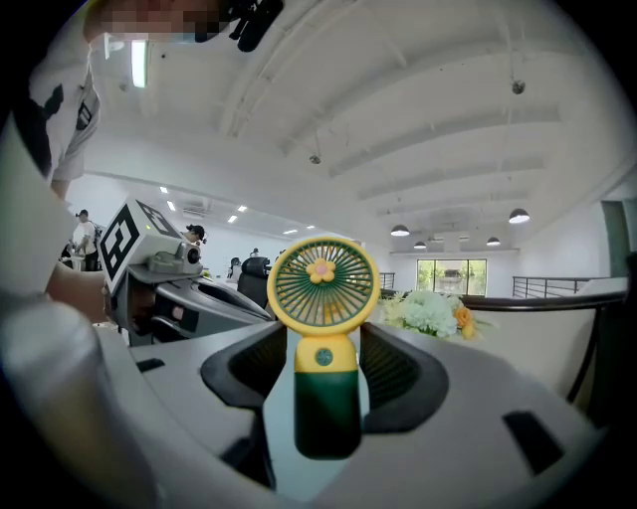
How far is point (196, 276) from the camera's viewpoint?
0.142 metres

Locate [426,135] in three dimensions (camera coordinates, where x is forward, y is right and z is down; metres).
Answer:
(2.115, 1.947, -2.224)

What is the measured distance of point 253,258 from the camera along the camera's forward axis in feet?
4.076

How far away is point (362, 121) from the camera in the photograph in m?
2.192

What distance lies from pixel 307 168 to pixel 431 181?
3.227 metres

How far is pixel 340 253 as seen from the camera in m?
0.102

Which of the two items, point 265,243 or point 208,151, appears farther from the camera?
point 265,243

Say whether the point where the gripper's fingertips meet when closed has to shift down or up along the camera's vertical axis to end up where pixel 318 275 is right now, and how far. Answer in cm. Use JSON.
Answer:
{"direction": "up", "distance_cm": 3.7}

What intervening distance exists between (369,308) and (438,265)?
686.8 cm

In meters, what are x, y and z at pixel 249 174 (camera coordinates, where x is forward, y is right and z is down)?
(2.617, -1.499, -1.538)

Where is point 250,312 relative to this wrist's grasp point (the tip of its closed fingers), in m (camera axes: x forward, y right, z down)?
(0.014, -0.059, 0.002)

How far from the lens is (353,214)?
192.11 inches

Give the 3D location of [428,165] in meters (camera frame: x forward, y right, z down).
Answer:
(2.923, 2.515, -2.092)

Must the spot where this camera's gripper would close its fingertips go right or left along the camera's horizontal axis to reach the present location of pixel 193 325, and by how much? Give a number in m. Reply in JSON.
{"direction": "left", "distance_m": 0.097}

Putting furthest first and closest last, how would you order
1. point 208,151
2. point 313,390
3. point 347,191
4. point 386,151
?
1. point 347,191
2. point 386,151
3. point 208,151
4. point 313,390

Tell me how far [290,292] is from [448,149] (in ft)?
13.441

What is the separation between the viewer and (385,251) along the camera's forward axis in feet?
19.724

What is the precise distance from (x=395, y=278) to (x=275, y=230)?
519.9cm

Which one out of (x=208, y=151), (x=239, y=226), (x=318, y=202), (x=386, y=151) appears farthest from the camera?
(x=239, y=226)

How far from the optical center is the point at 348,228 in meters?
4.785

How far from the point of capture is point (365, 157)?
119.38 inches

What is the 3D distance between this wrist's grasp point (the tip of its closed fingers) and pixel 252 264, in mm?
1270

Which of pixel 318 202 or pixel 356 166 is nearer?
pixel 356 166

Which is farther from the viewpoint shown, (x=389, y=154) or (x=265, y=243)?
(x=265, y=243)

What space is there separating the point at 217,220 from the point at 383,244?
6.733m

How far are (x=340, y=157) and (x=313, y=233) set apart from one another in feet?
10.039

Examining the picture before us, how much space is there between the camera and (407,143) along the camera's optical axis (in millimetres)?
2396
